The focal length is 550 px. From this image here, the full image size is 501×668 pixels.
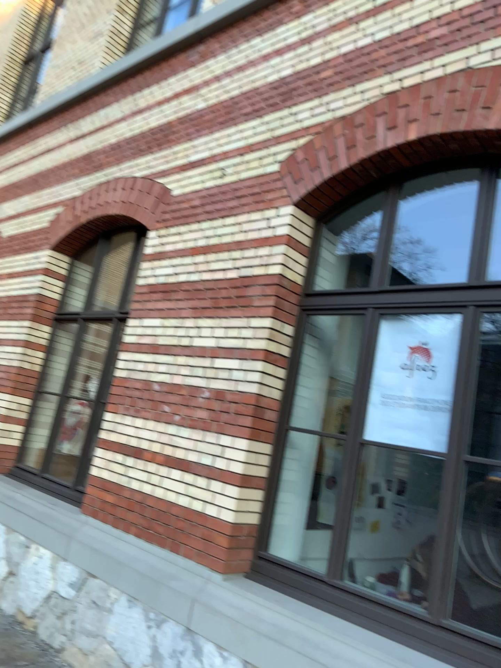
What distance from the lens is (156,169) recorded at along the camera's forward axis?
4.70 meters

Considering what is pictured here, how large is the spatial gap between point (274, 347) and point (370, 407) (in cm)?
73

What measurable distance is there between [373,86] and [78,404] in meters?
3.54

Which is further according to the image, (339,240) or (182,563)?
(339,240)

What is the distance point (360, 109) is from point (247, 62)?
1.33 m

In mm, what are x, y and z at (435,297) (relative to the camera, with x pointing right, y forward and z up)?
(1027, 3055, 162)

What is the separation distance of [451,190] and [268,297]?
4.93 ft

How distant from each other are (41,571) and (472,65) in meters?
4.35

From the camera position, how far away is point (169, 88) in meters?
4.90

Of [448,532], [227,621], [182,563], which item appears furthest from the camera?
[182,563]

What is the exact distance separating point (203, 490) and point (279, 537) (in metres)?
0.74

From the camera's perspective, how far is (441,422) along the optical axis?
286 centimetres

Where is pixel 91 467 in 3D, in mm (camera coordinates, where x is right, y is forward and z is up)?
(-1197, 4188, -1061)

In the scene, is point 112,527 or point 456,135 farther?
point 112,527

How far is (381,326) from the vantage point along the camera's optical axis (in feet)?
10.8

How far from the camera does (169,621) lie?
10.3 ft

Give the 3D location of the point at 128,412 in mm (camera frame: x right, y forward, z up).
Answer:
(-895, 4070, -628)

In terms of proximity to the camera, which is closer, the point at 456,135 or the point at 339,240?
the point at 456,135

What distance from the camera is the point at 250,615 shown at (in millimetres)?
2854

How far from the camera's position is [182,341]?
3.89 meters

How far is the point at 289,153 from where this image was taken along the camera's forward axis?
147 inches

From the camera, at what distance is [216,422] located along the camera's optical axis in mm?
3492

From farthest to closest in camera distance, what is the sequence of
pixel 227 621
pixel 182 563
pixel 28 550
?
1. pixel 28 550
2. pixel 182 563
3. pixel 227 621
